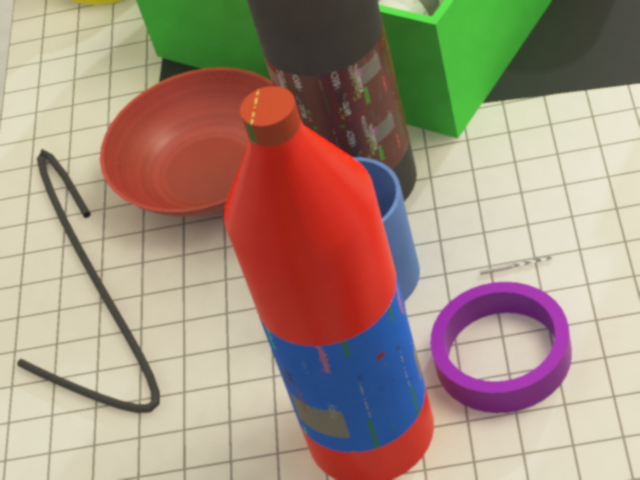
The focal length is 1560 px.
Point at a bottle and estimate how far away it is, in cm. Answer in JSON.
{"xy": [327, 295], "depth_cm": 88.7}
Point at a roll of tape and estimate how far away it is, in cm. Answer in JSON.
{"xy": [510, 389], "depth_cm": 103.2}
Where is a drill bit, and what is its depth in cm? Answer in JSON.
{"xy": [513, 265], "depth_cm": 112.9}
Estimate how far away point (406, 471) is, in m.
1.034
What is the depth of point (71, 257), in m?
1.229
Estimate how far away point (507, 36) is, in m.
1.254
